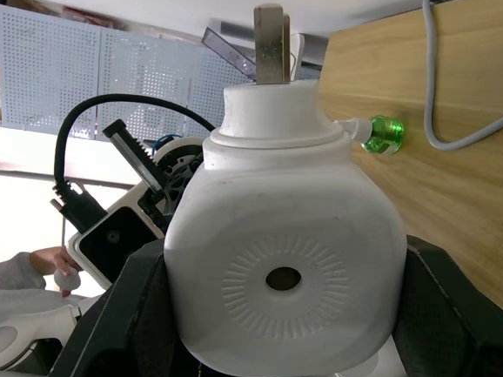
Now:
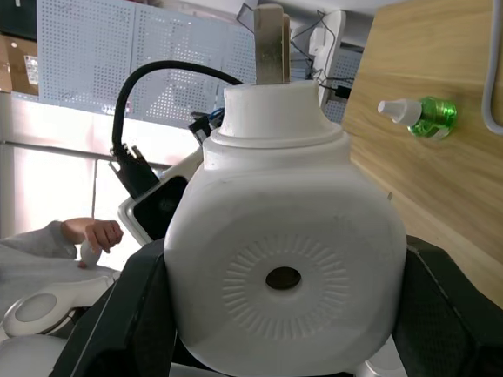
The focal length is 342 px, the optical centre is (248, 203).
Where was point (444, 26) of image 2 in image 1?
[389, 50]
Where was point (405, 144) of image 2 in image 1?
[361, 160]
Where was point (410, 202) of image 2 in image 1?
hidden
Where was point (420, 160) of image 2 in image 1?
[375, 174]
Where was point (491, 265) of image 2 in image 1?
hidden
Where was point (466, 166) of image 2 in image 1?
[415, 179]
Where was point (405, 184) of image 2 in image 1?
hidden
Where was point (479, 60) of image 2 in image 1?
[420, 81]
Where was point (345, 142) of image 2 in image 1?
on the gripper
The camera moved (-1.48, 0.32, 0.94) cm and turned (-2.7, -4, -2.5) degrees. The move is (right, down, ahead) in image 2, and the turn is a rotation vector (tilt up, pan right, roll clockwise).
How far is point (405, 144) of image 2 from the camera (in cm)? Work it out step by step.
Same point in image 1: (361, 160)
Lens distortion: small
Without the rotation = (361, 160) rotated by (2.7, 4, 2.5) degrees = (391, 148)
Parallax in x = 391 - 405 = -14 px
Pixels from centre = 391 - 248 = 143 px
Depth = (focal length * move right - pixels from centre * move ahead) / parallax = (342 * (-1.48) - 143 * 0.94) / (-14) = (-506.16 - 134.42) / (-14) = -640.58 / (-14) = 45.8 cm
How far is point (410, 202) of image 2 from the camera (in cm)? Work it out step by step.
Same point in image 1: hidden, so can't triangulate
Depth by eye ≈ 42.6 cm
